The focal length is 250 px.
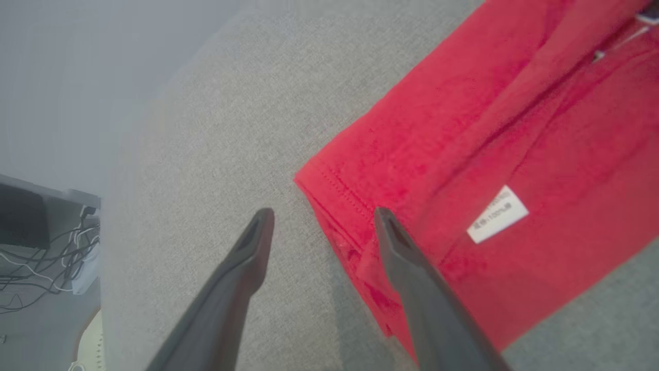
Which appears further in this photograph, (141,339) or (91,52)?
(91,52)

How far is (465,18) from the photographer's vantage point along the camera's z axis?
14.8cm

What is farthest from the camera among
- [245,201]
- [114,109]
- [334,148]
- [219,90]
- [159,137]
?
[114,109]

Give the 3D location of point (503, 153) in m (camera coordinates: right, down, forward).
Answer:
(0.078, -0.020, 0.113)

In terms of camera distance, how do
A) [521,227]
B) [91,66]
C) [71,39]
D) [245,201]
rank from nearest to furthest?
[521,227], [245,201], [71,39], [91,66]

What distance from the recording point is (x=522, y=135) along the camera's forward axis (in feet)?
0.362

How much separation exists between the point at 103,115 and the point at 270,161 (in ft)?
2.031

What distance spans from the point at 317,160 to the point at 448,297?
97 millimetres

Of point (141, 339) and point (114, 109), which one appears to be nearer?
point (141, 339)

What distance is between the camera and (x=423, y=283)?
0.069m

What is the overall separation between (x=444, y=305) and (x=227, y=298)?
5.5 cm

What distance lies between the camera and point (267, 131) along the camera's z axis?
18.8 cm

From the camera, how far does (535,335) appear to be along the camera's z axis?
0.338 ft

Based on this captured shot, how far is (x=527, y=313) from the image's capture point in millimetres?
103

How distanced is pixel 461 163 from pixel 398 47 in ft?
0.309

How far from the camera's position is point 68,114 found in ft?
1.682

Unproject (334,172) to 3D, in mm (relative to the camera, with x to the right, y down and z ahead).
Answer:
(2, -13, 137)

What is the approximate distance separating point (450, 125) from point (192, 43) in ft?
1.913

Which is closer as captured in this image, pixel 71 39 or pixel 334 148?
pixel 334 148

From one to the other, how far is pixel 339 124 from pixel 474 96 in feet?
0.249

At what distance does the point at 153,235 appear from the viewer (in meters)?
0.216

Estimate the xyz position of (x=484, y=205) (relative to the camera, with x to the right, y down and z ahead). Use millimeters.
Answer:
(68, 3, 111)

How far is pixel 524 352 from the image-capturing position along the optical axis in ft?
0.338
